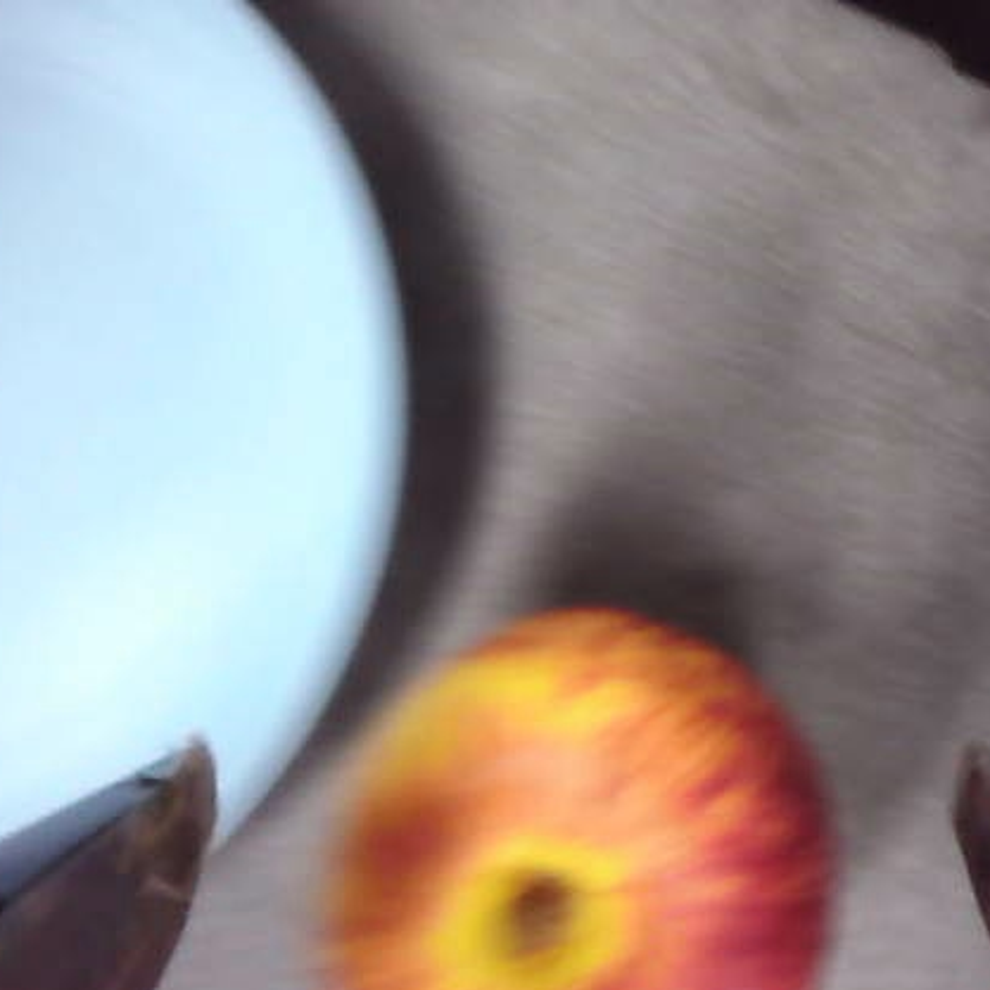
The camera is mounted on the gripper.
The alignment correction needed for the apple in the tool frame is 1 mm left and 9 mm down.
